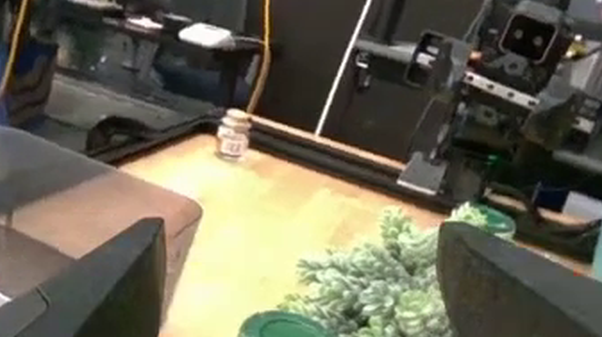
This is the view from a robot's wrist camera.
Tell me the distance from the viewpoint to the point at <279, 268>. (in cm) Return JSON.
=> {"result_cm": 52}
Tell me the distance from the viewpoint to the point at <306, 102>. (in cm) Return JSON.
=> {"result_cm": 291}
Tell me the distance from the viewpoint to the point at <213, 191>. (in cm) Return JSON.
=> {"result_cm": 64}
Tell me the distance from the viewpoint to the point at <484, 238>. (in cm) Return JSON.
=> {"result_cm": 10}
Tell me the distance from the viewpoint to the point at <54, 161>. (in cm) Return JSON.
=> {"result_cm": 43}
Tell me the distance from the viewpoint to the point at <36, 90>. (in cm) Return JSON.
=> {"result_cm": 284}
